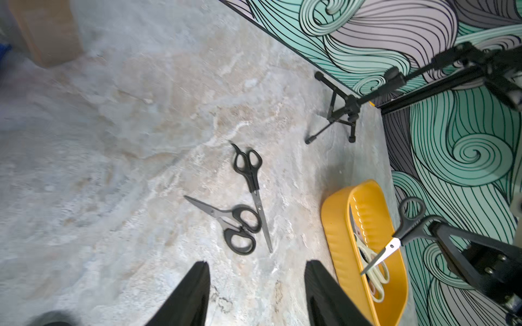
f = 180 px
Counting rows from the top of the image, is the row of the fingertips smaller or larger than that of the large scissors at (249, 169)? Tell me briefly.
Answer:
The row number is larger for the fingertips.
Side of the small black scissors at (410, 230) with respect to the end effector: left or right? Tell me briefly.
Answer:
Right, no doubt.
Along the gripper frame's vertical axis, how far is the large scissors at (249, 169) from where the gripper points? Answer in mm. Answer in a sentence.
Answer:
The TCP, moving up or down in gripper coordinates to center on the large scissors at (249, 169), needs to go 43 mm down.
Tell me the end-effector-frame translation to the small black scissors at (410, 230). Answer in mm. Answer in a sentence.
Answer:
The gripper should go 231 mm to the right, 117 mm down and 143 mm forward.
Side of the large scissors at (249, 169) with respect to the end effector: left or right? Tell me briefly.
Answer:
Left, no doubt.
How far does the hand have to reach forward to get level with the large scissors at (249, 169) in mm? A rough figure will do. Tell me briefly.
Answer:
Approx. 187 mm.
